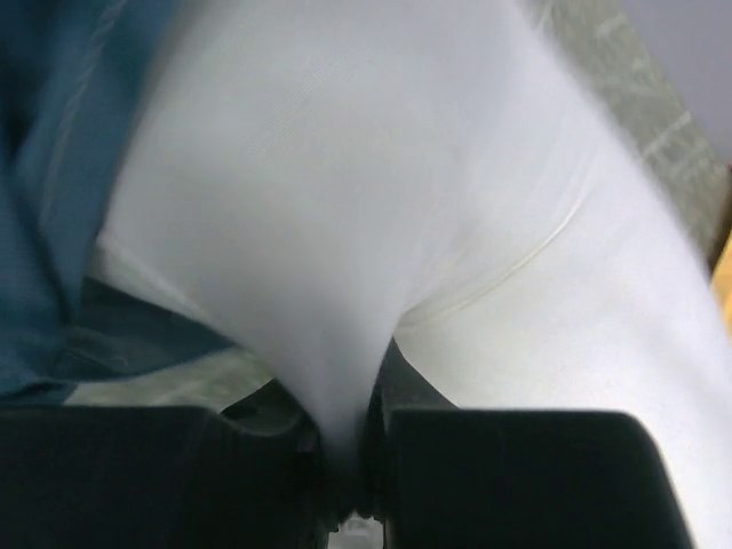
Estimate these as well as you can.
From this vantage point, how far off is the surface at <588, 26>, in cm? 48.7 cm
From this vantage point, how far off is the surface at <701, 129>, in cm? 56.5 cm
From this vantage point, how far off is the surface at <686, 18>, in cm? 48.4 cm
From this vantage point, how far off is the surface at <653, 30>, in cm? 51.1 cm
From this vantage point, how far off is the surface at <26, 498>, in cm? 3.0 cm
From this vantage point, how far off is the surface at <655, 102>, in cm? 53.0 cm
